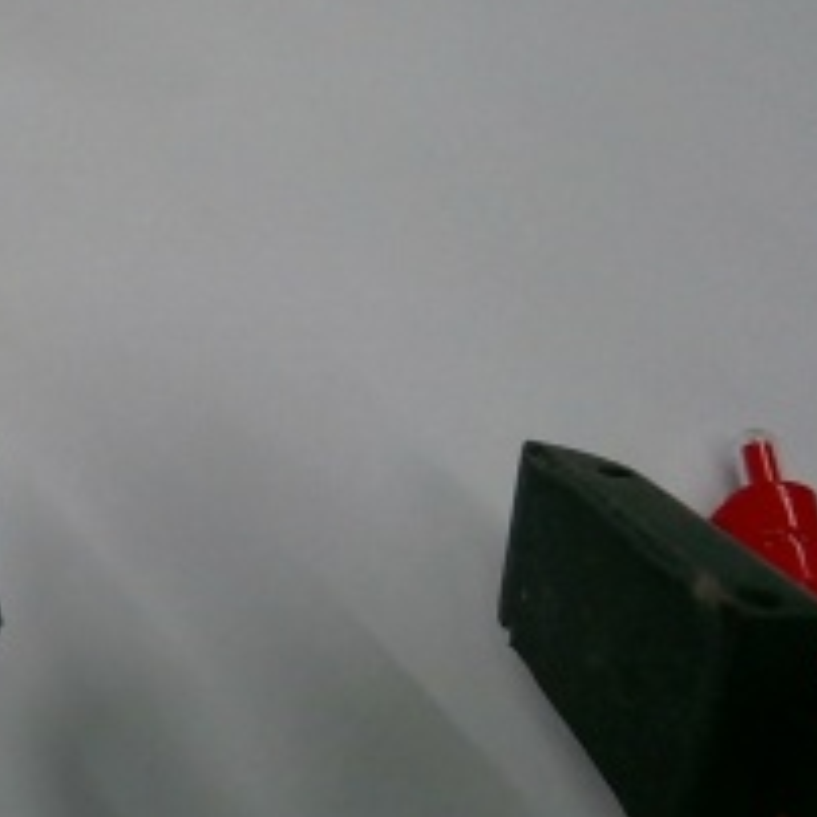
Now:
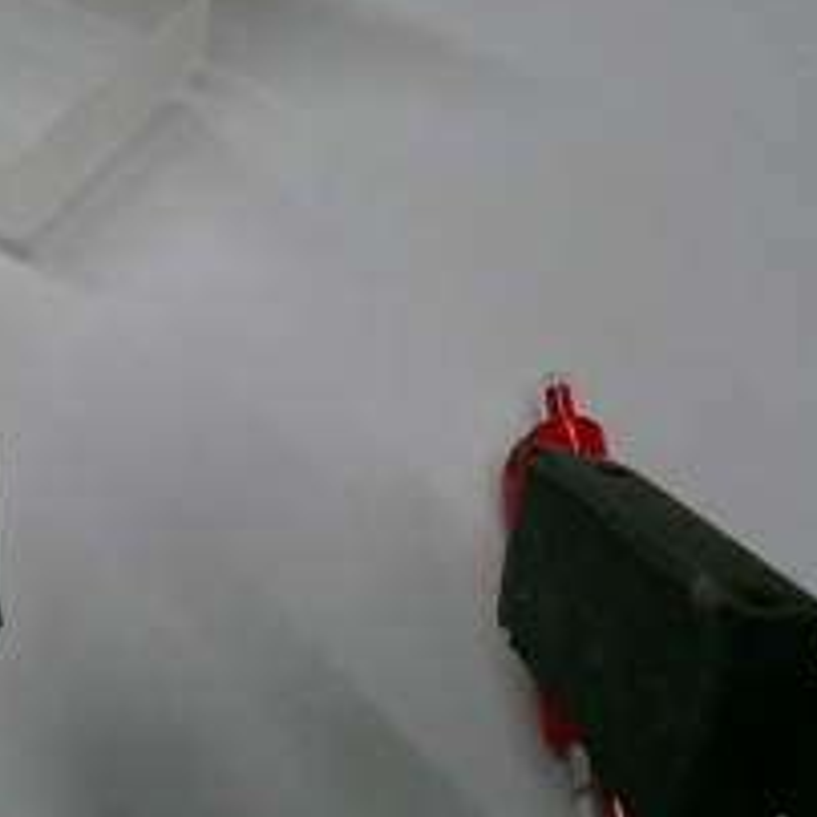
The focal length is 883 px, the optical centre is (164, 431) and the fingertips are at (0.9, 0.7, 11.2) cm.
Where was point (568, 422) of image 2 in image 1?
[779, 488]
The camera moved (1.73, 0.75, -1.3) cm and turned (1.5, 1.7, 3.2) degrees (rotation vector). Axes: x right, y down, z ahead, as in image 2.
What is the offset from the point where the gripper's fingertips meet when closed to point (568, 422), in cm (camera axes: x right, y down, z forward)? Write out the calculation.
Match in image 1: (779, 488)
Lens distortion: small
Corrected for the turn = (779, 488) rotated by (-1.5, -1.7, -3.2) degrees = (745, 477)
Disparity in x = 745 - 568 = 177 px
Pixels from centre = 745 - 164 = 581 px
Depth = (focal length * move right - pixels from centre * move ahead) / disparity = (883 * 1.73 - 581 * (-1.3)) / 177 = (1527.59 - (-755.3)) / 177 = 2282.89 / 177 = 12.9 cm
Right of the camera = (x - centre x) * depth / focal length = (568 - 164) * 12.9 / 883 = 5.9 cm
Down from the camera = (y - centre y) * depth / focal length = (422 - 431) * 12.9 / 883 = -0.1 cm
From the fingertips = (right, down, depth) - fingertips = (5.9, -0.1, 12.9) - (0.9, 0.7, 11.2) = (5.0, -0.8, 1.7) cm
Is that point where the fingertips would close? no
